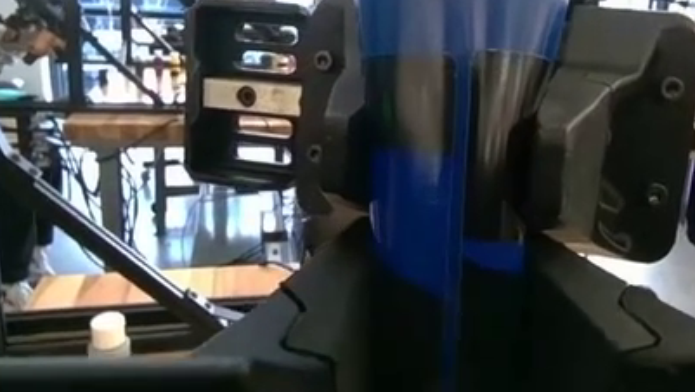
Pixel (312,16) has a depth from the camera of 147 mm.
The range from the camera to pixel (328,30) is 145 mm.
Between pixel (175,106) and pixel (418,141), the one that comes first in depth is pixel (418,141).
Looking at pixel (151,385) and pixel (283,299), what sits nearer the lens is pixel (151,385).
